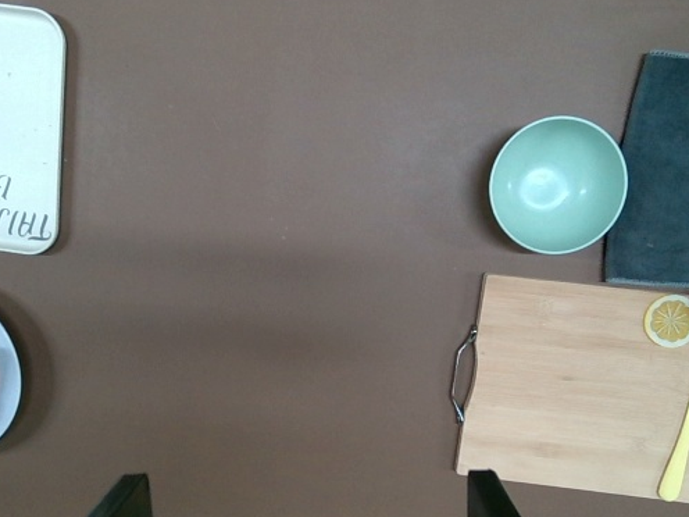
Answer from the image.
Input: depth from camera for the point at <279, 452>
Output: 630 millimeters
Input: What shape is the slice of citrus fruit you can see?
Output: Round
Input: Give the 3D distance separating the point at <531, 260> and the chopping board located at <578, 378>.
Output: 142 millimeters
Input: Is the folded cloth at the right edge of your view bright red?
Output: No, it's dark blue-grey.
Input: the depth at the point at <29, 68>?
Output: 597 millimeters
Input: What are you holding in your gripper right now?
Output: Nothing is visible between the gripper's open fingers.
